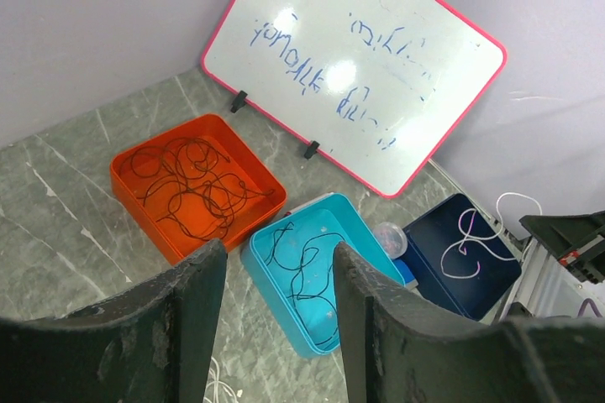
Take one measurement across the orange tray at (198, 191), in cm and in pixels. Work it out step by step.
Real size ≈ 19.6 cm
Edges: (142, 229), (245, 145)
Apparent size = √((245 − 142)² + (229 − 145)²) = 133 px
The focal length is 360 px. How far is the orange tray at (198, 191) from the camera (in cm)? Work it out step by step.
Depth = focal length × real size ÷ apparent size = 360 × 19.6 ÷ 133 = 53.1 cm
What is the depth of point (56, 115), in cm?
51.0
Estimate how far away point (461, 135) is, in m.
0.767
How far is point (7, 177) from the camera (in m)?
0.464
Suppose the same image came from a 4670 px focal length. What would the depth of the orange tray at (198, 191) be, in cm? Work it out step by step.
Depth = focal length × real size ÷ apparent size = 4670 × 19.6 ÷ 133 = 688.2 cm
